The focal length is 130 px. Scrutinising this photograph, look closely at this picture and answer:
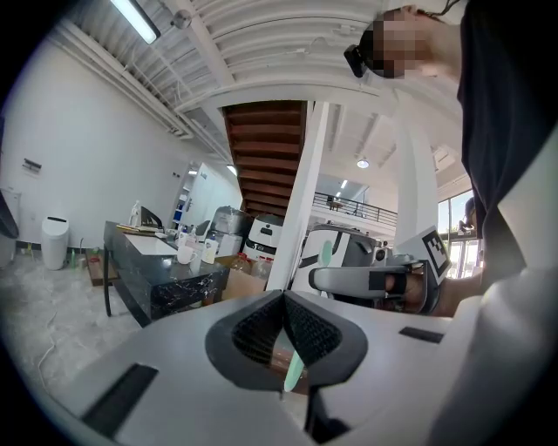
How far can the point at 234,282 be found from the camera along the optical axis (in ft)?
3.242

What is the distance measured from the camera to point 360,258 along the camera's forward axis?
101.7cm

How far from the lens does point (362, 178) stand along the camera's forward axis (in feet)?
18.555

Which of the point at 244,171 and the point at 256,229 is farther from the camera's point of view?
the point at 244,171

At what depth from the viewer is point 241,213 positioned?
2042 mm

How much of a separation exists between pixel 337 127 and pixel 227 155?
4.271m

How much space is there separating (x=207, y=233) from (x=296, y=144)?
6.566 feet

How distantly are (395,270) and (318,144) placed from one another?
1.396 meters

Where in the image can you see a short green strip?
(292,370)

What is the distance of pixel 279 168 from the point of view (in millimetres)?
2094

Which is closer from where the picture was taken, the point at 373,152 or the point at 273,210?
the point at 273,210

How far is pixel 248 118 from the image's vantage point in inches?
65.33

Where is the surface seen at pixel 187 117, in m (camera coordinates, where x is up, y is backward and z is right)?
(1.975, -1.725, -1.696)

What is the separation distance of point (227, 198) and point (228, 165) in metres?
1.260

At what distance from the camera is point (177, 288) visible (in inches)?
15.96

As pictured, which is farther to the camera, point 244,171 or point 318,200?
point 318,200

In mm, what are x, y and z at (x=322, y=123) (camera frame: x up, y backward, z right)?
(1098, -1190, 458)

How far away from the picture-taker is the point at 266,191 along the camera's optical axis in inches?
98.98
